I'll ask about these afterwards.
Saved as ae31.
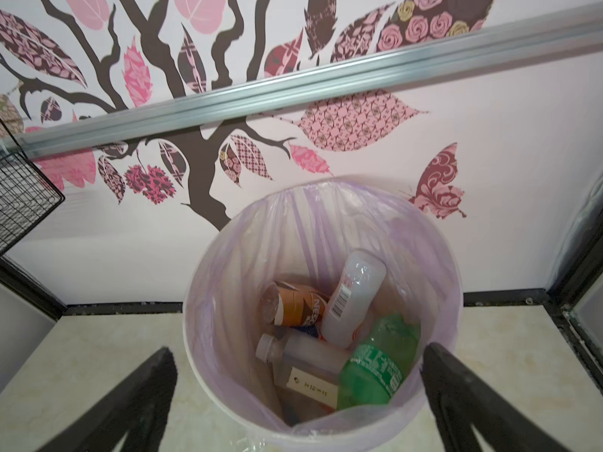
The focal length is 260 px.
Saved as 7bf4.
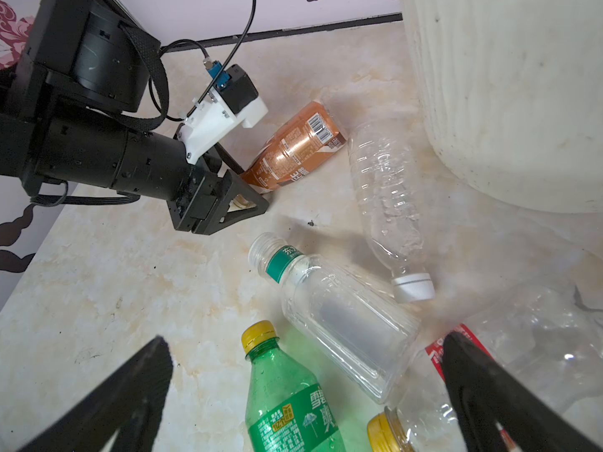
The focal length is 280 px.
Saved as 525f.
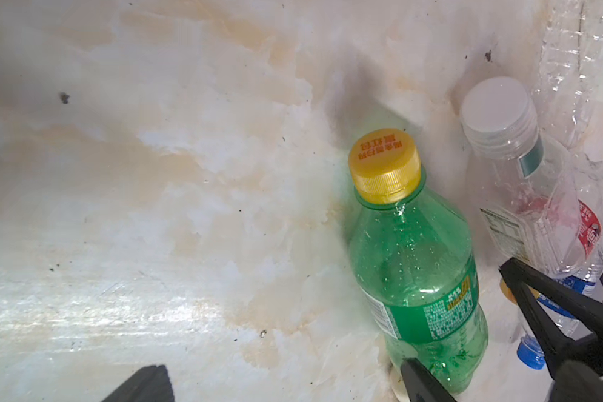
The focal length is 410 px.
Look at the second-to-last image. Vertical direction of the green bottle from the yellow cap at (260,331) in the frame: down
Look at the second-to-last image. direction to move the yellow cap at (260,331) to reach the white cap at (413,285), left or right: right
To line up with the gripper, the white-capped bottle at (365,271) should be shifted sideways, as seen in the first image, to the left.
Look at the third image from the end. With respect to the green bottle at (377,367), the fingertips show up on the left side of the frame.
